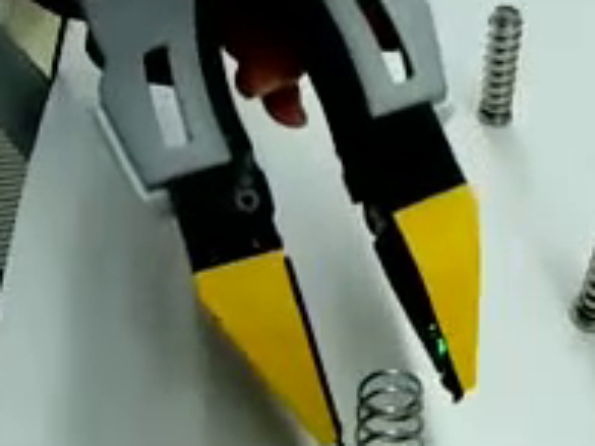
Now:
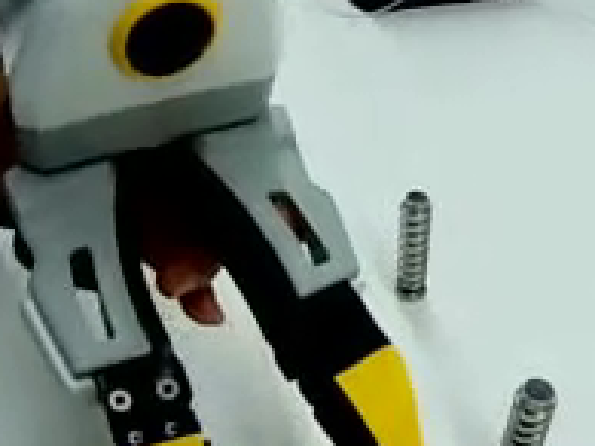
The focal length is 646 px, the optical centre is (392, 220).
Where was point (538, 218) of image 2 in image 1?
out of view
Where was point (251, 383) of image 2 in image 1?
[320, 198]
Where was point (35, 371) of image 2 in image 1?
[98, 186]
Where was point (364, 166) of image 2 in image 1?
[451, 4]
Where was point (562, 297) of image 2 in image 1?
out of view
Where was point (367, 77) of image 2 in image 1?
out of view
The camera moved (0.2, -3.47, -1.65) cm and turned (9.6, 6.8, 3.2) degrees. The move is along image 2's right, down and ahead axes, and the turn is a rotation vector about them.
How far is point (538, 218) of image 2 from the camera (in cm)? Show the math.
In image 1: out of view, so can't triangulate
Estimated depth ≈ 38.9 cm
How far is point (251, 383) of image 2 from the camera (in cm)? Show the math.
In image 1: (320, 198)
Lens distortion: too large to triangulate
Estimated depth ≈ 27.6 cm
